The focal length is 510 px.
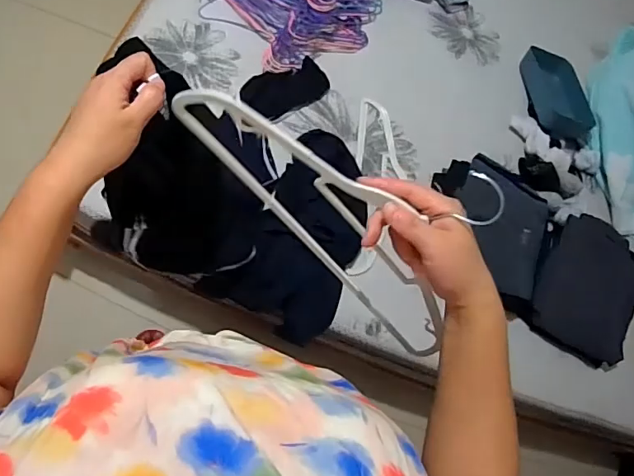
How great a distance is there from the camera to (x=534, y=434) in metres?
1.340

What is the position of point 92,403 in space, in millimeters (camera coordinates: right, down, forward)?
(-133, 107, 280)

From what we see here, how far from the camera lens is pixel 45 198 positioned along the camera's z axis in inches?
14.06

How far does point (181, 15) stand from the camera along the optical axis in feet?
3.561

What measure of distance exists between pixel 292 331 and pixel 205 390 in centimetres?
70.8

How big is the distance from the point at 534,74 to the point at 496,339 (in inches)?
42.12

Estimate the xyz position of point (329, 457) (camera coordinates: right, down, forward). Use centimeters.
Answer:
(1.3, 14.1, 30.5)

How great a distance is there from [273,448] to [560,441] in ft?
4.665

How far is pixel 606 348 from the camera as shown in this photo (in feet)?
3.564

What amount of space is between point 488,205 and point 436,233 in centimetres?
69.8

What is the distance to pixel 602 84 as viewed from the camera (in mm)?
1260

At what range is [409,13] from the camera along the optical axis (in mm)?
1242

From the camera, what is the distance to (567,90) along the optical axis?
4.108 ft

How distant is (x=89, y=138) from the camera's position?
0.371 metres

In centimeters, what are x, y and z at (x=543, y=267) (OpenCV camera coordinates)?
(53.4, 8.2, 110.5)

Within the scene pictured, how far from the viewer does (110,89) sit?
1.252 feet
